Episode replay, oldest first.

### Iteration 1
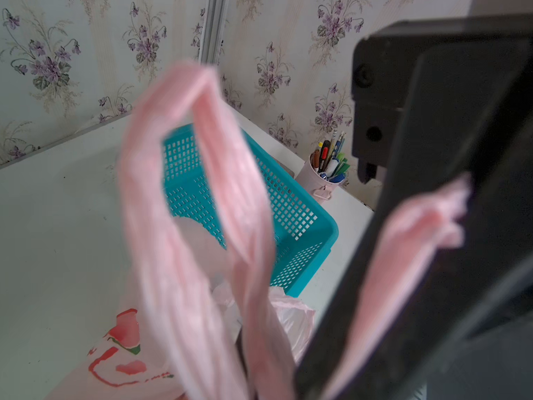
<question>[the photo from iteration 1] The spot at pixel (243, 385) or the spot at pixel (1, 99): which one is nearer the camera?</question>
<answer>spot at pixel (243, 385)</answer>

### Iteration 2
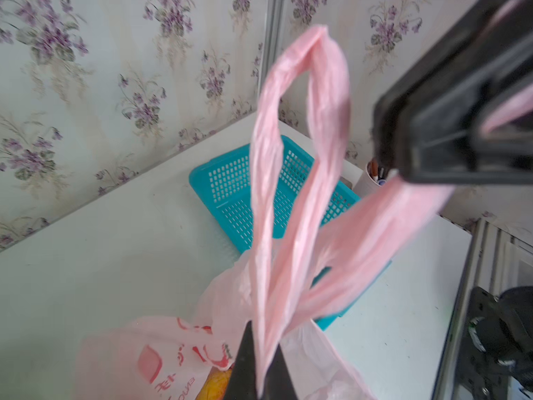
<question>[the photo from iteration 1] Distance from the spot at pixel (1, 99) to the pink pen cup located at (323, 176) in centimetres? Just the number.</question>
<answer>60.4</answer>
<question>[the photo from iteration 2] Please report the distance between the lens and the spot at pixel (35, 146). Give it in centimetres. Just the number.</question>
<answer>41.3</answer>
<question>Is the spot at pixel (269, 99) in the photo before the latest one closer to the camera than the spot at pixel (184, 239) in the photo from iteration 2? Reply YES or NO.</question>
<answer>NO</answer>
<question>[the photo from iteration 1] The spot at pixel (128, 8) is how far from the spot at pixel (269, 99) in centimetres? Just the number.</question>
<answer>41.3</answer>
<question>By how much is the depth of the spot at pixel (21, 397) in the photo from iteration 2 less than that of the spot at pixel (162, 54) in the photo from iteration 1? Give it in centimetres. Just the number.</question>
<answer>30.6</answer>
